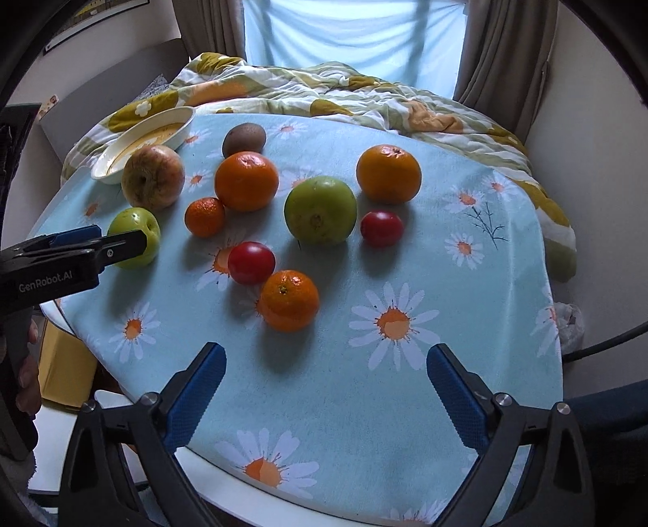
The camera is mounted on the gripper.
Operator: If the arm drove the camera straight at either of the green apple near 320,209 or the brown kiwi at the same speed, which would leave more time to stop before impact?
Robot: the brown kiwi
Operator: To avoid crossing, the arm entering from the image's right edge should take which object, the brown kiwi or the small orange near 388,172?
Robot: the small orange
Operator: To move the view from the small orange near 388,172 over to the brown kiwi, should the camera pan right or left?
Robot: left
